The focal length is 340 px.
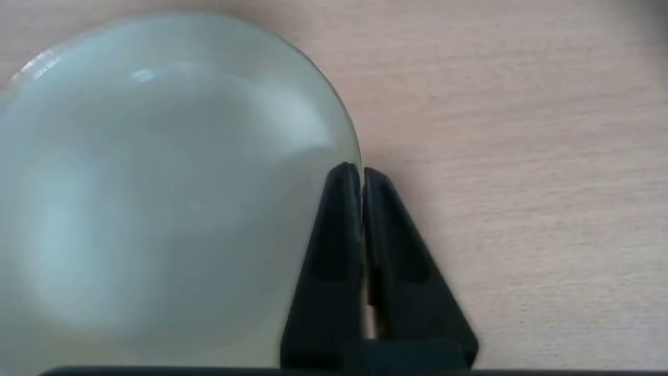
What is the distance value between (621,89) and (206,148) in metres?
0.178

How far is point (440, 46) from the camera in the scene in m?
0.151

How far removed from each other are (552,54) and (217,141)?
0.495ft

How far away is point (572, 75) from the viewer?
14.3 cm

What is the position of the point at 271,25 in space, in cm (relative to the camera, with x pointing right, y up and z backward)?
(-2.8, 7.6, -16.0)

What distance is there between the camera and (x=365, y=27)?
0.156 m

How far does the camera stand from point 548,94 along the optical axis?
5.54 inches

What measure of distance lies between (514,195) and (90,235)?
0.564 feet

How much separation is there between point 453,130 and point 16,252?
18.4cm

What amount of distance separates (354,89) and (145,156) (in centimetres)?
9.5

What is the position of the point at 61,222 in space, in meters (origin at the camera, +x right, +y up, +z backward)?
(-0.113, -0.015, -0.140)

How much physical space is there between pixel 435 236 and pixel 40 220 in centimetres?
16.0

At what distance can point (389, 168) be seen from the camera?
136 millimetres

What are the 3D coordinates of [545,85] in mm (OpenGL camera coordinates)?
(90, 43, -142)

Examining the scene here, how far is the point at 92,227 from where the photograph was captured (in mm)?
141

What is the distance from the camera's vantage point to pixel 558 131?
0.448ft

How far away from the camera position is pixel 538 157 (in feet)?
0.439

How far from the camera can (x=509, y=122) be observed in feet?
0.454
